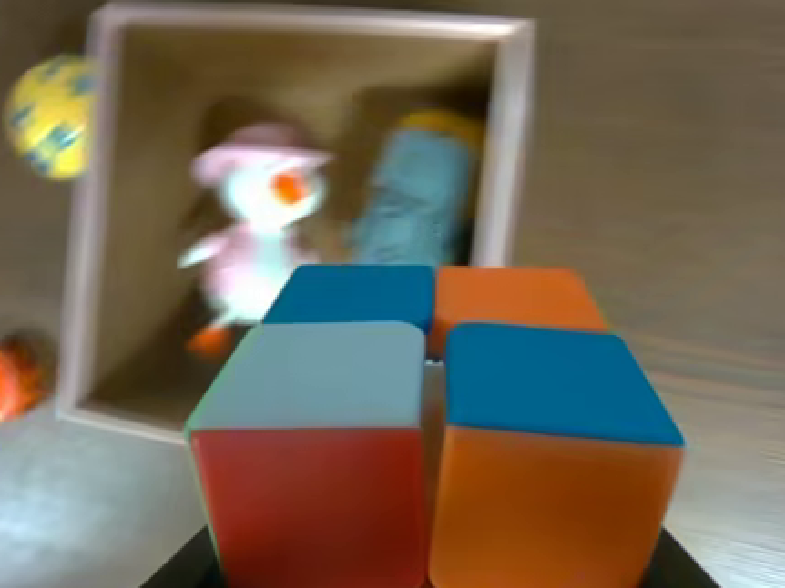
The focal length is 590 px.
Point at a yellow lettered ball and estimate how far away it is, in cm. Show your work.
Location: (51, 97)
Endpoints: (40, 174), (55, 56)
Size in pixels = sqrt((55 - 40)**2 + (174 - 56)**2) = 119 px
Actual size ~ 6.7 cm
Distance from the camera = focal length * actual size / size in pixels = 590 * 6.7 / 119 = 33.2 cm
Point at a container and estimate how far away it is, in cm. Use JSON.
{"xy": [210, 66], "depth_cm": 30.6}
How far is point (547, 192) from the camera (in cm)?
32.5
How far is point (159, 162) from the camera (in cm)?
32.1
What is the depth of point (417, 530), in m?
0.065
